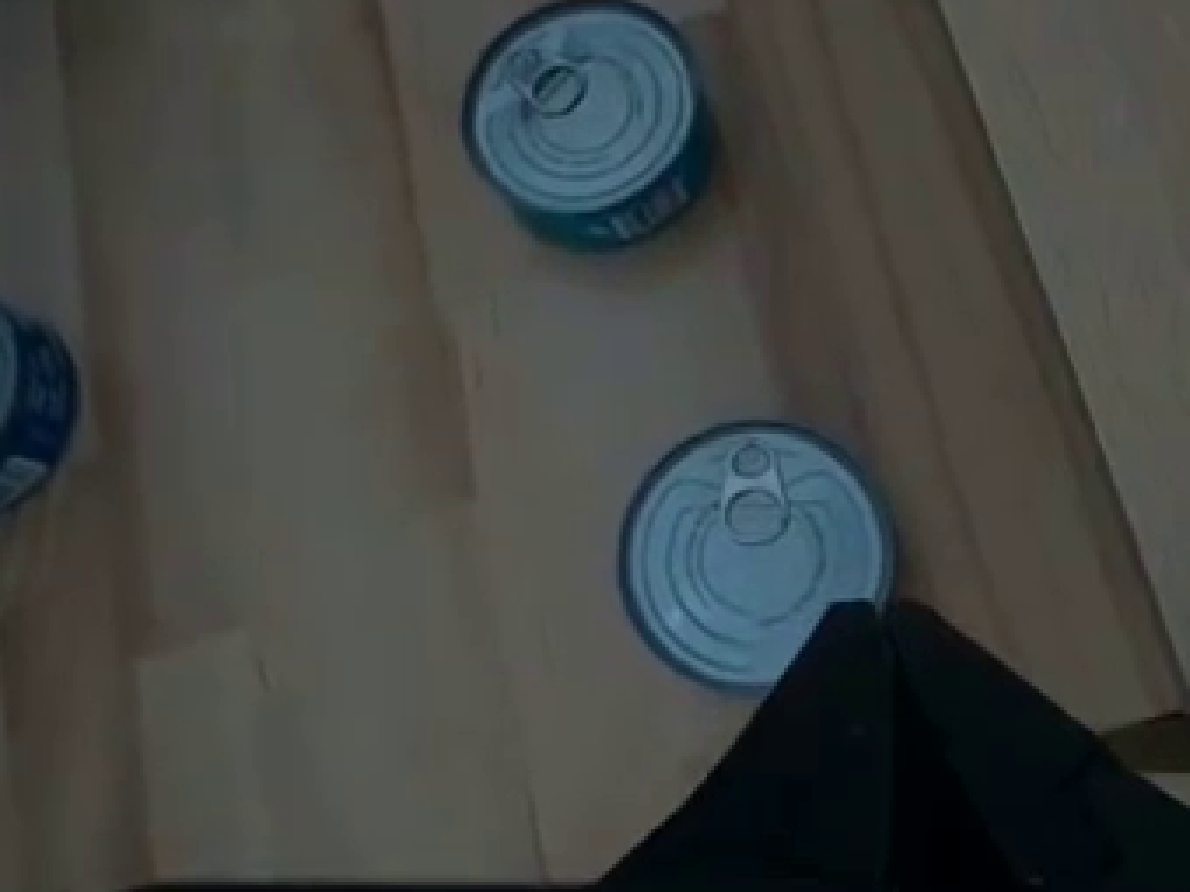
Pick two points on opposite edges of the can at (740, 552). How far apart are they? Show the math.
Physical span ≈ 8.5 cm
Endpoints: (637, 631), (855, 467)
Span in pixels = sqrt((855 - 637)^2 + (631 - 467)^2) = 273 px
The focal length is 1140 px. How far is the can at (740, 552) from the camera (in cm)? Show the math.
Distance = focal length * physical span / span in pixels = 1140 * 8.5 / 273 = 35.5 cm
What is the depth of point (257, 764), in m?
0.385
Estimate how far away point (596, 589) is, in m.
0.387
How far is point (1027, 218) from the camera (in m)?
0.245
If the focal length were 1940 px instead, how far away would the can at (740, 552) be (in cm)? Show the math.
Distance = focal length * physical span / span in pixels = 1940 * 8.5 / 273 = 60.4 cm
